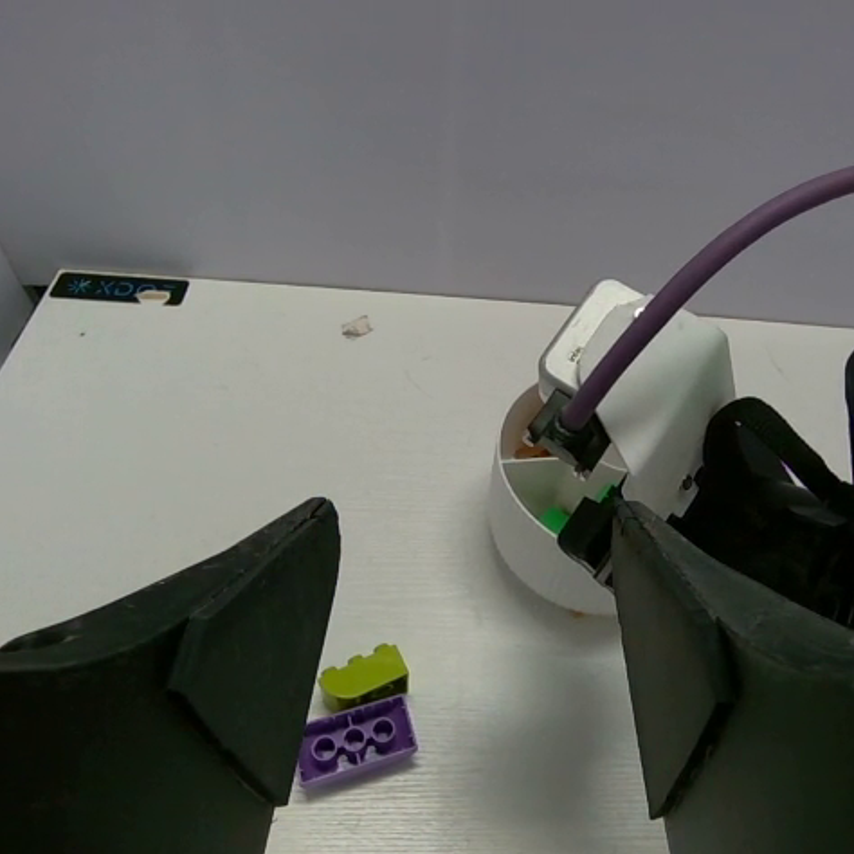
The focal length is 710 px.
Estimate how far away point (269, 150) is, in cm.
54.5
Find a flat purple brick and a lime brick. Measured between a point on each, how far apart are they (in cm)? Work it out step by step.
Flat purple brick: pixel (357, 741), depth: about 39.1 cm
Lime brick: pixel (364, 672), depth: about 39.6 cm
Gap in the image plane: about 3.7 cm
Depth gap = 39.6 - 39.1 = 0.5 cm
Straight-line distance = sqrt(gap in the image plane^2 + depth gap^2) = sqrt(3.7^2 + 0.5^2) = 3.7 cm
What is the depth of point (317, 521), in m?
0.132
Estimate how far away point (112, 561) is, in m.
0.454
